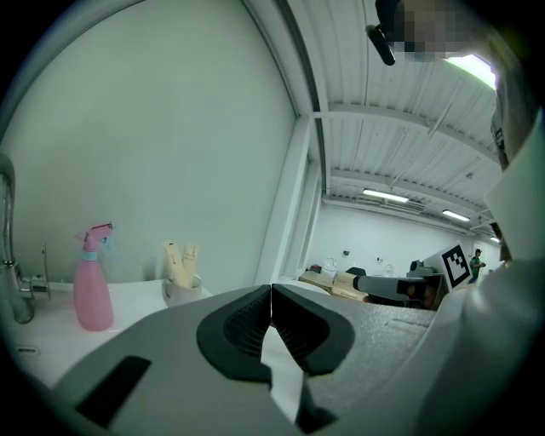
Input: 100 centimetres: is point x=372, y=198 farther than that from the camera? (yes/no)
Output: yes
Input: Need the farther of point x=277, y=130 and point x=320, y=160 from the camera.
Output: point x=320, y=160
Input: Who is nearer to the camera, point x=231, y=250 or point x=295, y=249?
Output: point x=231, y=250
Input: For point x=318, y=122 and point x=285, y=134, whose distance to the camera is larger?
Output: point x=318, y=122
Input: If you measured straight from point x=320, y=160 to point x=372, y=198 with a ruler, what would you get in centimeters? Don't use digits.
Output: two hundred twenty-five centimetres
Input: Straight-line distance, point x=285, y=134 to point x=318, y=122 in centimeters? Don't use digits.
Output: ninety-eight centimetres
